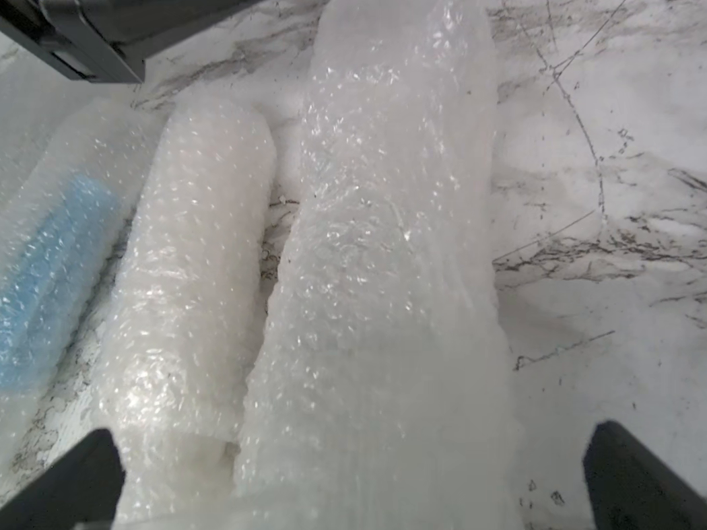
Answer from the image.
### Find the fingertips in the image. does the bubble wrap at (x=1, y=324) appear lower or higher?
higher

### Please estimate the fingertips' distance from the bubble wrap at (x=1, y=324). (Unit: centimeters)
24.6 centimeters

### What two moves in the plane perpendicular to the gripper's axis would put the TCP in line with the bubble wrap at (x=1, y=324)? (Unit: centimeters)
left: 19.0 centimeters, then down: 8.1 centimeters

